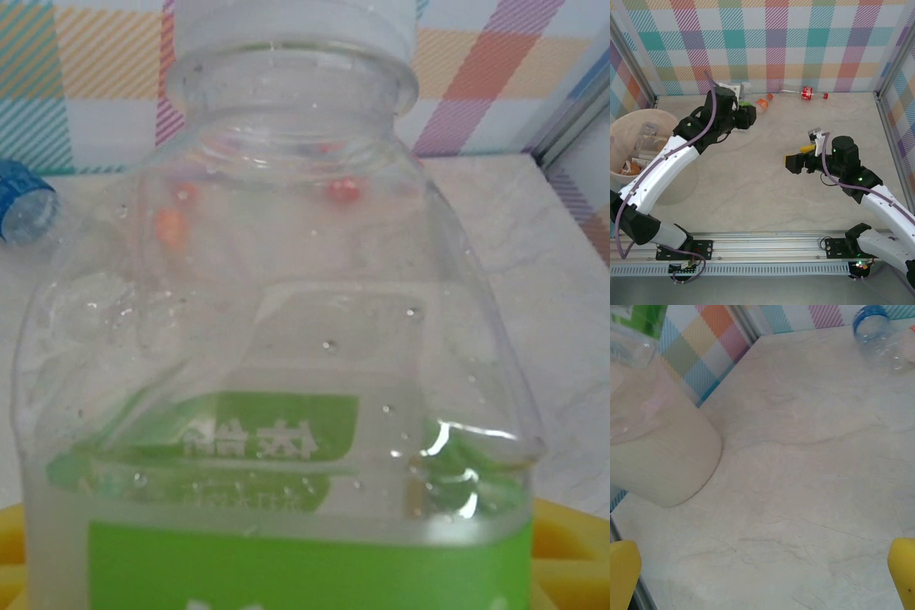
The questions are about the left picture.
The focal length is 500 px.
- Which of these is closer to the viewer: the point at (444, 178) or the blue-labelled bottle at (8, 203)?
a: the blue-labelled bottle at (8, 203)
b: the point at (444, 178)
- a
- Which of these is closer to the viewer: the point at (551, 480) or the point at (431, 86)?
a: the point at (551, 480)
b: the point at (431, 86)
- a
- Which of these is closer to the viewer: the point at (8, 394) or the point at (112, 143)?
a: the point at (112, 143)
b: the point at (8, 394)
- b
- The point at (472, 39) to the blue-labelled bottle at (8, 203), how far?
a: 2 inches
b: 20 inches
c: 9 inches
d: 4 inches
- b
